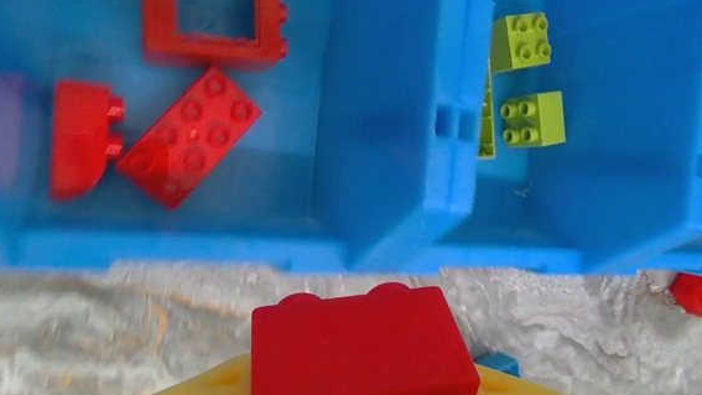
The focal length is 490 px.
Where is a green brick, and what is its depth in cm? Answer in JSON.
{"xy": [531, 118], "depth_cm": 29.5}
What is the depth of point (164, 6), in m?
0.200
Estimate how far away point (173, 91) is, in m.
0.232
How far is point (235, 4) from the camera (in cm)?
23.7
